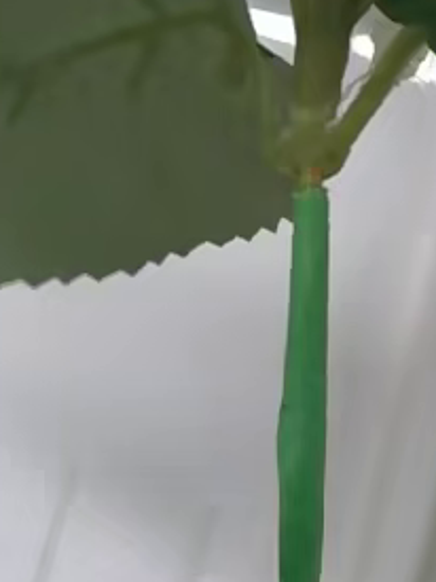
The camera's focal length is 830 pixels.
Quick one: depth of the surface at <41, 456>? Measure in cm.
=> 30.7 cm
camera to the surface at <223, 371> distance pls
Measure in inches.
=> 11.8 in
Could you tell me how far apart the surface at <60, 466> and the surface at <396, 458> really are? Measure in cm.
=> 11.9 cm
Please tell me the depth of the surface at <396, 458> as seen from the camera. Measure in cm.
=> 28.8 cm
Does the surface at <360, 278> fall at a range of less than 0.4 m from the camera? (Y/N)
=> Y
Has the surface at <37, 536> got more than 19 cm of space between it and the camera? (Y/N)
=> Y
